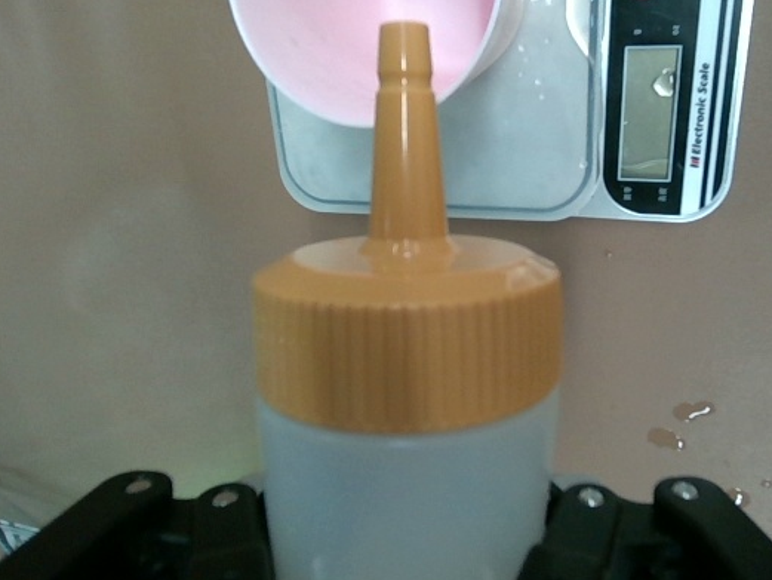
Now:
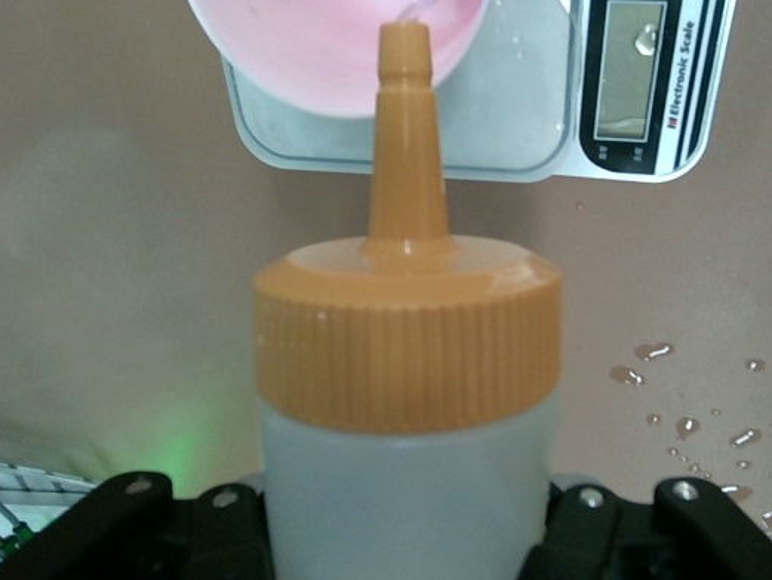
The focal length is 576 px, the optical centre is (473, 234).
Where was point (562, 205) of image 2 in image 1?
[591, 252]
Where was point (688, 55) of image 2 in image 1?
[706, 95]
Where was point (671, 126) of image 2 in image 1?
[694, 166]
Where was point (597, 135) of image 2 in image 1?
[621, 176]
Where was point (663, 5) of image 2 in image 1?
[678, 48]
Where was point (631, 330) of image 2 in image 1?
[668, 386]
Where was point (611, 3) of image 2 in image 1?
[628, 49]
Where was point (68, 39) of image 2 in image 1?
[142, 103]
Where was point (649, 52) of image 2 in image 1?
[668, 94]
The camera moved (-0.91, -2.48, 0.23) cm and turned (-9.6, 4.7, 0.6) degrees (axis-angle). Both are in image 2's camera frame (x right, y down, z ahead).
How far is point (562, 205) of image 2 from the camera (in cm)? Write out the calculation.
Same point in image 1: (591, 252)
Lens distortion: small
Corrected for the turn = (591, 252) rotated by (9.6, -4.7, -0.6) degrees = (543, 154)
Disparity in y = 154 − 205 = -51 px
Pixels from centre = 154 − 234 = -80 px
Depth = (focal length × move down − pixels from centre × move ahead) / disparity = (576 × (-2.48) − (-80) × 0.23) / (-51) = (-1428.48 − (-18.4)) / (-51) = -1410.08 / (-51) = 27.6 cm
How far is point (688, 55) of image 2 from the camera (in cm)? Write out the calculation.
Same point in image 1: (706, 95)
Lens distortion: small
Corrected for the turn = (706, 95) rotated by (9.6, -4.7, -0.6) degrees = (662, -9)
Disparity in y = -9 − 55 = -64 px
Pixels from centre = -9 − 234 = -243 px
Depth = (focal length × move down − pixels from centre × move ahead) / disparity = (576 × (-2.48) − (-243) × 0.23) / (-64) = (-1428.48 − (-55.89)) / (-64) = -1372.59 / (-64) = 21.4 cm
